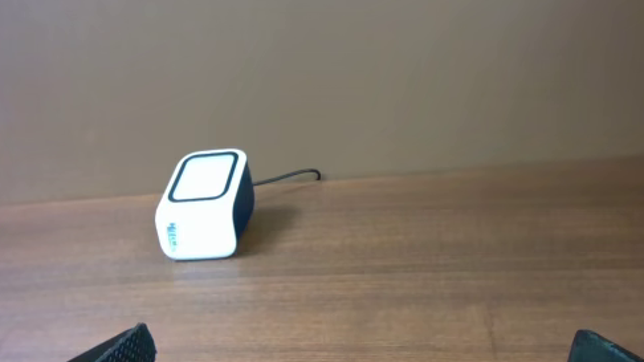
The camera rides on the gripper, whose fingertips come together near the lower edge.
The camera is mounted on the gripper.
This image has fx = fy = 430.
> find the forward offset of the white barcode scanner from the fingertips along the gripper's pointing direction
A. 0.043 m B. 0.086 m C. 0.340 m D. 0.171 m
C. 0.340 m
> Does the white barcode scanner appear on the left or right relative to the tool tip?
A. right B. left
B. left
